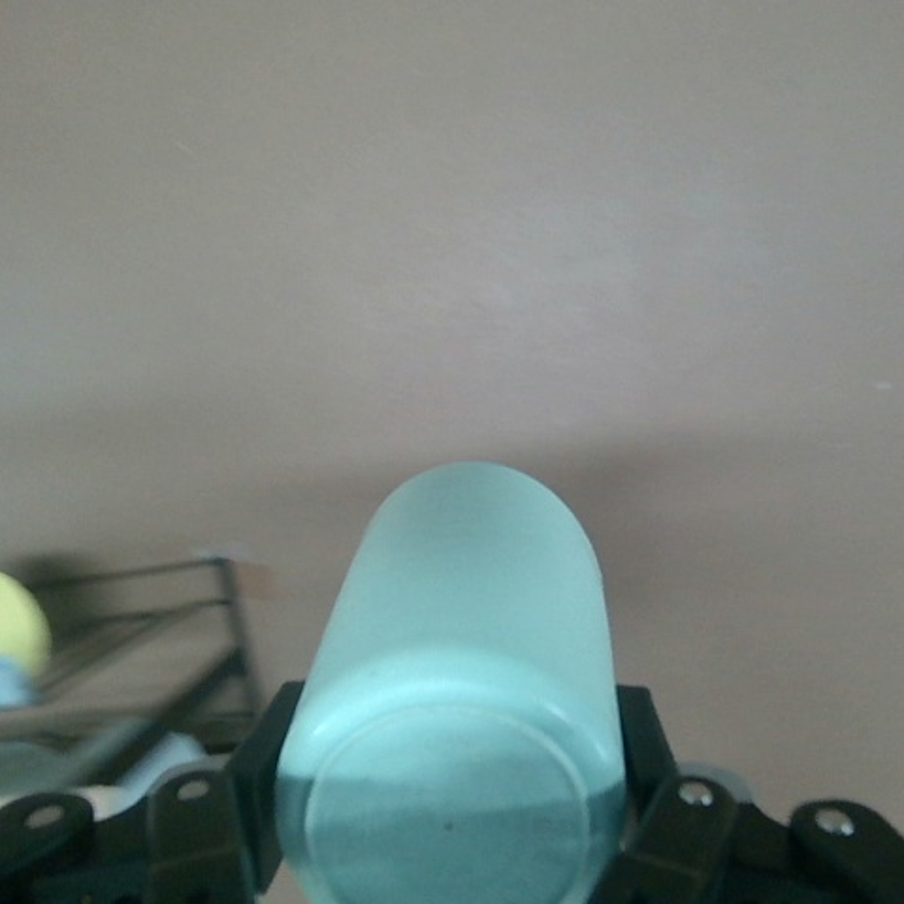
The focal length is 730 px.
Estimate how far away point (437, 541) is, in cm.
14.9
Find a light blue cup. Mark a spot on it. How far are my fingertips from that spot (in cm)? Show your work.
Where the fingertips would meet: pixel (470, 720), depth ≈ 16.4 cm
Light blue cup: pixel (449, 773), depth ≈ 10.8 cm
Forward = object depth − fingertip depth = 10.8 − 16.4 = -5.6 cm
Right of the fingertips ≈ 0.0 cm
Down from the fingertips ≈ -1.3 cm
Straight-line distance = √(forward² + right² + down²) = √((-5.6)² + 0.0² + (-1.3)²) = 5.7 cm
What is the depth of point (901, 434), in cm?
44.8
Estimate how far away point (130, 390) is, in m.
0.465
